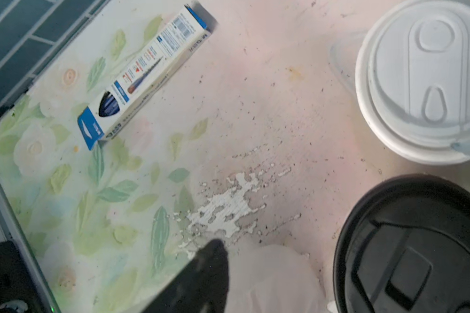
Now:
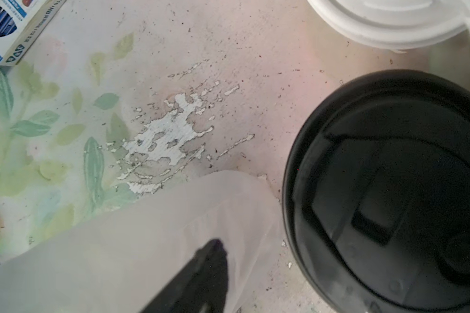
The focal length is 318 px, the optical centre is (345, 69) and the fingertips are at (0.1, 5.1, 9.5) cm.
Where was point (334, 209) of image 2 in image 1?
[373, 278]
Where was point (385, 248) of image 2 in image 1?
[409, 312]
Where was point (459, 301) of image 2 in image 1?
out of view
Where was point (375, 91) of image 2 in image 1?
[408, 189]
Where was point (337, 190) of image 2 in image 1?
[375, 263]
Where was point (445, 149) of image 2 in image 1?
[457, 242]
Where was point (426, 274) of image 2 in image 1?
out of view
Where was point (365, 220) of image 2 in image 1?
[394, 288]
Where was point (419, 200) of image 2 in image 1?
[436, 278]
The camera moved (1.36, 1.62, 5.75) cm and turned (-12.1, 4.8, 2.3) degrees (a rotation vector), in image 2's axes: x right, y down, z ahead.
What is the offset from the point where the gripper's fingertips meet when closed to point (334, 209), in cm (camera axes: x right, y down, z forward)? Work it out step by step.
Same point in image 1: (373, 278)
Lens distortion: small
Without the rotation = (373, 278) rotated by (12.1, -4.8, -2.3) degrees = (351, 191)
Shift in y = 191 - 209 = -18 px
Pixels from centre = 191 - 69 = 122 px
Depth = (focal length · move down - pixels from centre · move ahead) / shift = (318 · 1.62 - 122 · 5.75) / (-18) = (515.16 - 701.5) / (-18) = -186.34 / (-18) = 10.4 cm
Right of the camera ≈ -0.4 cm
Down from the camera ≈ 4.3 cm
From the fingertips = (right, down, depth) - fingertips = (-0.4, 4.3, 10.4) - (0.1, 5.1, 9.5) = (-0.5, -0.8, 0.9) cm
Would the fingertips close on that exact spot? maybe
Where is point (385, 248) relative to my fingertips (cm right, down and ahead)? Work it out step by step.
Same point in image 1: (409, 312)
Lens distortion: small, but non-square pixels can throw off triangulation
Estimated depth ≈ 10.2 cm
Right of the camera ≈ 1.3 cm
Down from the camera ≈ 5.3 cm
From the fingertips = (right, down, depth) - fingertips = (1.3, 5.3, 10.2) - (0.1, 5.1, 9.5) = (1.2, 0.2, 0.7) cm
Would the fingertips close on that exact spot? yes
